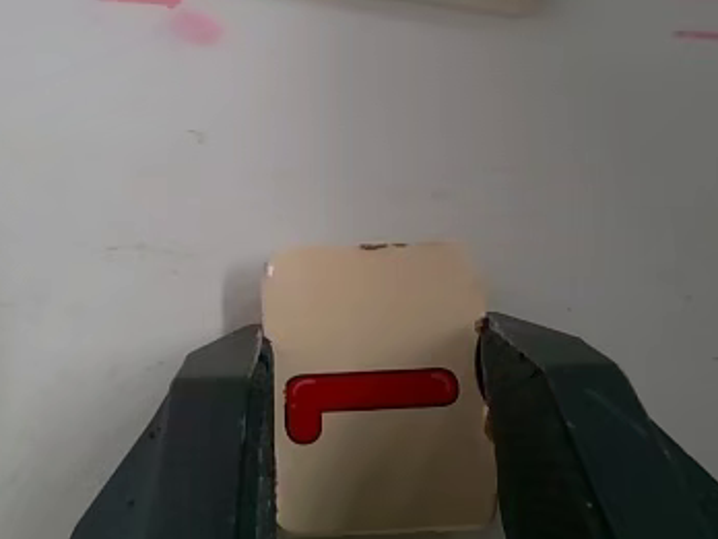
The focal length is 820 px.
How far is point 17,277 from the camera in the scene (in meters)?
0.11

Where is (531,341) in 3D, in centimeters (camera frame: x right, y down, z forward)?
(1.9, 0.8, 9.1)

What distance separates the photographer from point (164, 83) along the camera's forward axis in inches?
4.85

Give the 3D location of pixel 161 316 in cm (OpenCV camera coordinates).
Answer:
(-2.6, 0.6, 10.7)

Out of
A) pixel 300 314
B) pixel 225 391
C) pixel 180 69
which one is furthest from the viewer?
pixel 180 69

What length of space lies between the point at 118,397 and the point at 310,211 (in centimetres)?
3.7

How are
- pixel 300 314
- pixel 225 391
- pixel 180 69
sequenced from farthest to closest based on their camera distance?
pixel 180 69 → pixel 300 314 → pixel 225 391

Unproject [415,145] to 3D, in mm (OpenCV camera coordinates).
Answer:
(8, -19, 123)

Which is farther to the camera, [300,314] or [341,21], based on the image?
[341,21]

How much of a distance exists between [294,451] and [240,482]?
2.8 centimetres

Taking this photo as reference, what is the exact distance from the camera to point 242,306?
11.0 centimetres

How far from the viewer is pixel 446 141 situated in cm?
12.4

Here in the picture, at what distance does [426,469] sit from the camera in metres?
0.10

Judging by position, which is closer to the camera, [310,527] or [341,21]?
[310,527]

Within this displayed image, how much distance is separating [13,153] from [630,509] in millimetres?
94

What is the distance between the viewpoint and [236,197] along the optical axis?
0.382 ft

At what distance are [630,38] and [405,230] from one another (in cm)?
5.4

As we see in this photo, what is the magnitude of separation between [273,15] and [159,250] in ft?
0.15

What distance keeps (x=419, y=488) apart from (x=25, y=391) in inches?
1.98

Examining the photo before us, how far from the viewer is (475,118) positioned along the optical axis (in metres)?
0.13

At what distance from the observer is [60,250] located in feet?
0.36

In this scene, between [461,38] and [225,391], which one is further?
[461,38]

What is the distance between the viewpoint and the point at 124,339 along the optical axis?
105mm
